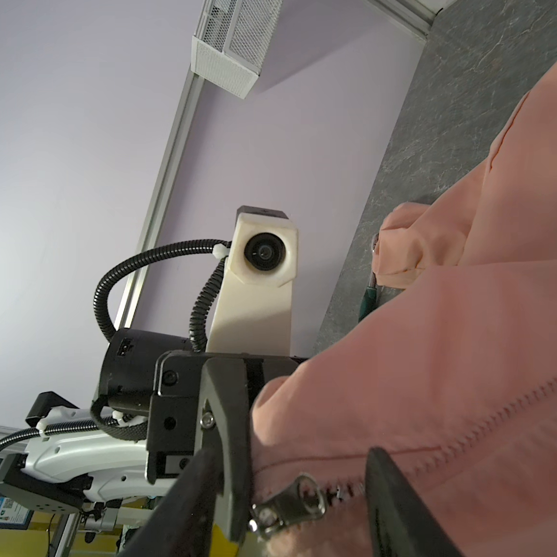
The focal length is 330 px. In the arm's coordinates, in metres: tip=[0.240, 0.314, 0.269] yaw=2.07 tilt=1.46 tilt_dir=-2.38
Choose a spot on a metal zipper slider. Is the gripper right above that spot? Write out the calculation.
Metal zipper slider: at (291, 505)
Going straight down, the gripper lands at: (331, 474)
Offset right in the image ≈ -0.007 m
Offset up in the image ≈ -0.008 m
Image right, in the arm's axes = (cos(yaw), sin(yaw)) = (cos(2.07), sin(2.07)) = (-0.479, 0.878)
Image up, in the arm's axes = (-sin(yaw), cos(yaw)) = (-0.878, -0.479)
Move = offset right × image right + offset up × image up = -0.007 × (-0.479, 0.878) + (-0.008) × (-0.878, -0.479) = (0.010, -0.002) m
Target = tip + move = (0.240, 0.314) + (0.010, -0.002) = (0.250, 0.312) m
Length of the move = √(0.010² + (-0.002)²) = 0.010 m
Lined up (within 0.02 m)? 0.010 < 0.02, so yes
